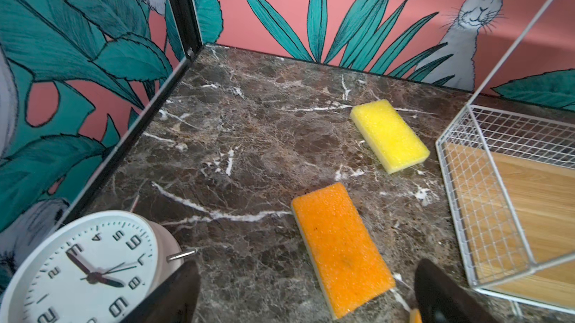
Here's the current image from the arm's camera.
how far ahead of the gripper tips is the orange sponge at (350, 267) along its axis It's 9.6 cm.
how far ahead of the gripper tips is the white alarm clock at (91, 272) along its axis It's 6.3 cm.
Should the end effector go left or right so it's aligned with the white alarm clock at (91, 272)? Left!
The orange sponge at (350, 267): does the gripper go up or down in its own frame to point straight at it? For pointing at the orange sponge at (350, 267), the required vertical shift in the tool frame is down.
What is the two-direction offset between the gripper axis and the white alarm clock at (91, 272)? It's 17.4 cm left and 9.1 cm down in the gripper's frame.
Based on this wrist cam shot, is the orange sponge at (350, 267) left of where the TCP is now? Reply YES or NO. NO
